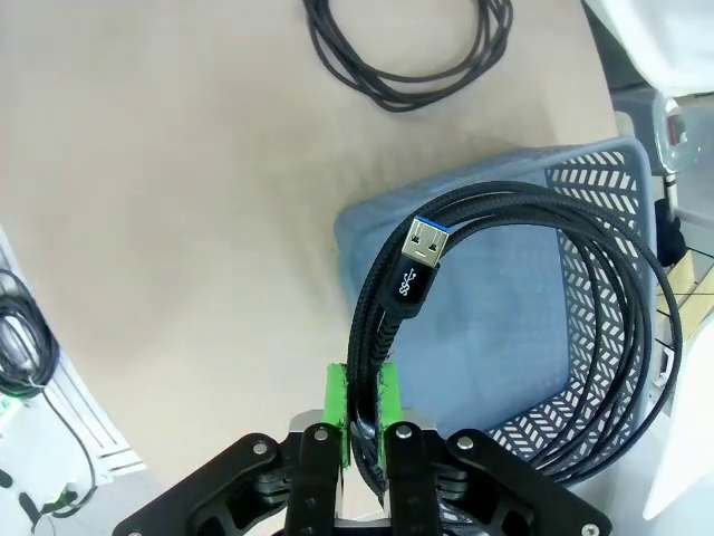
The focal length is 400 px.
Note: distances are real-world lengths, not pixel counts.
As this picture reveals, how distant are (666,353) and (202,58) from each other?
2.158 m

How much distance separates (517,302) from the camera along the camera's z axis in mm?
374

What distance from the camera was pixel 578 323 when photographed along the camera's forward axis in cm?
37.0

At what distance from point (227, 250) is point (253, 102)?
4.74 inches

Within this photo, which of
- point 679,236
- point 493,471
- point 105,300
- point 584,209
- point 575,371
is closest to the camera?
point 493,471

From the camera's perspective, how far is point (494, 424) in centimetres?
41.9

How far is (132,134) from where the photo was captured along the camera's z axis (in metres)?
0.274

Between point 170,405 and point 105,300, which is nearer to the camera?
point 105,300

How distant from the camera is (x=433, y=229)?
12.0cm

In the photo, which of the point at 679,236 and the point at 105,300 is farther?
the point at 679,236

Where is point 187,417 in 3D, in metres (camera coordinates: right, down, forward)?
(-0.166, 0.137, 0.355)

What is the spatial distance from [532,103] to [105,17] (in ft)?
1.255

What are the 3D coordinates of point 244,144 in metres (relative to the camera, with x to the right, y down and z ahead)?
(-0.087, -0.102, 0.294)

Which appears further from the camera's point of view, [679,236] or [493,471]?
[679,236]

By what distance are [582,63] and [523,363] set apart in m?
0.318

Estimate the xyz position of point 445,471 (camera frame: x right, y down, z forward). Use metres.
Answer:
(0.023, 0.051, 0.095)

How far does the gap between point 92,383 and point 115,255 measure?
0.452ft

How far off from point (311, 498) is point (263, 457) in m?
0.020

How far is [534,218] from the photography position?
131 mm

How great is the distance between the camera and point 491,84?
1.016ft

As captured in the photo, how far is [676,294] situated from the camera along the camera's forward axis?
133.0 cm

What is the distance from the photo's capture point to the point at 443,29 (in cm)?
28.8

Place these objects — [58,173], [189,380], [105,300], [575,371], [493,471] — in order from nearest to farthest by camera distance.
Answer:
[493,471], [58,173], [105,300], [189,380], [575,371]
